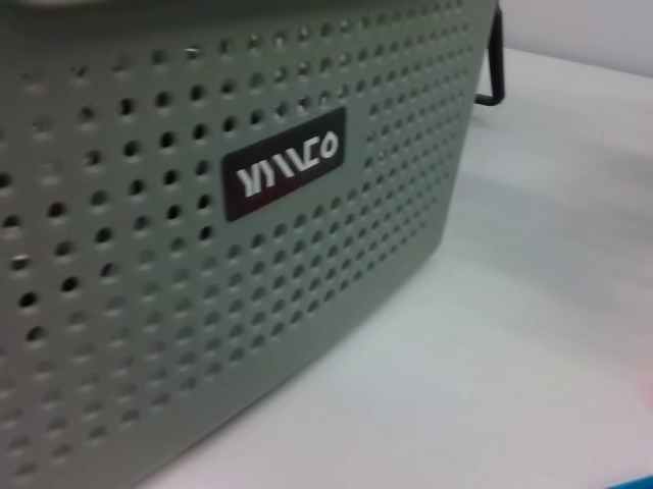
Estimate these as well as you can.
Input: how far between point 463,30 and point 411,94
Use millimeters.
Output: 45 mm
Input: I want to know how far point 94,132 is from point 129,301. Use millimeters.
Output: 48 mm
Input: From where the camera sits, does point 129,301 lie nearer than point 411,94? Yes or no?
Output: yes
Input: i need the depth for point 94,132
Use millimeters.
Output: 142 mm
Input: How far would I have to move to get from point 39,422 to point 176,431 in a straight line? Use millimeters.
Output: 53 mm
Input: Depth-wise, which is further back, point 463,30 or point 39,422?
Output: point 463,30
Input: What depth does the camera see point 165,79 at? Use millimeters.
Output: 150 mm
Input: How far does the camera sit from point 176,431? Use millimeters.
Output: 207 mm
